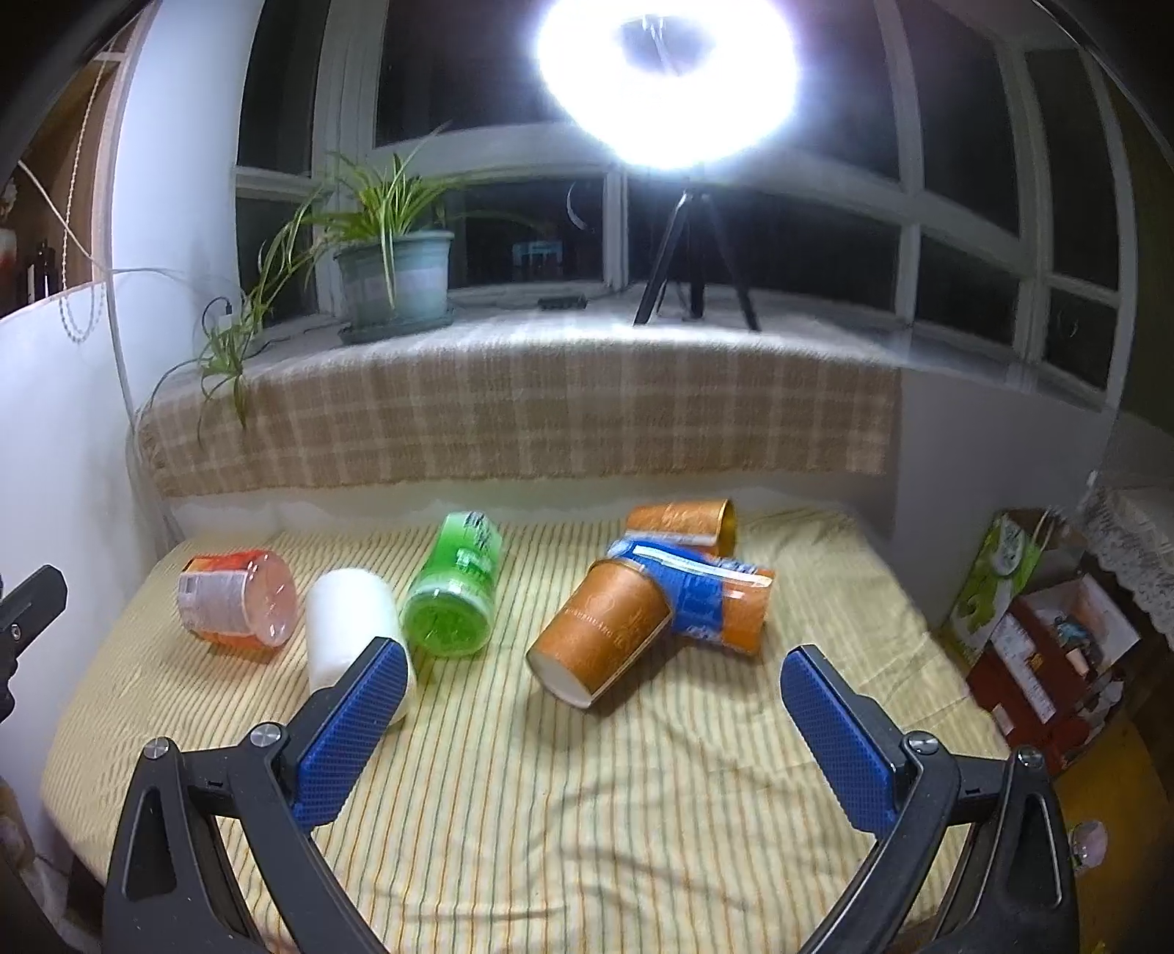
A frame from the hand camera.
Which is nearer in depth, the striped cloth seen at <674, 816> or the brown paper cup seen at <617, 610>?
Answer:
striped cloth
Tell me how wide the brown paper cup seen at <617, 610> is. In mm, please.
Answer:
57
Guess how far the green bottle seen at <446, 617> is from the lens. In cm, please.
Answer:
29.4
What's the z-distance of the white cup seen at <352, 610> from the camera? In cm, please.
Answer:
25.9
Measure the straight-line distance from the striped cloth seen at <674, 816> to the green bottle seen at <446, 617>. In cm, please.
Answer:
19.6
